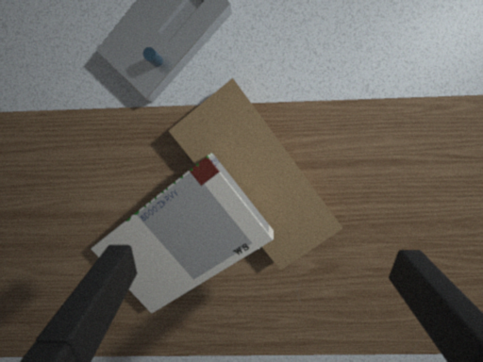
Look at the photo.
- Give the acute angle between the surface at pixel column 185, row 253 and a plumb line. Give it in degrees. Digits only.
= 82
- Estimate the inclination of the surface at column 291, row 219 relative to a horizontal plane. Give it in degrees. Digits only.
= 0
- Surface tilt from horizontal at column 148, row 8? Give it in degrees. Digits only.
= 0
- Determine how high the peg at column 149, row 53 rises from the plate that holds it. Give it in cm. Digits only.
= 1.2
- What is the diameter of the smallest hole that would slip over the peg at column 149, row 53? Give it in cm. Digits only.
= 0.8
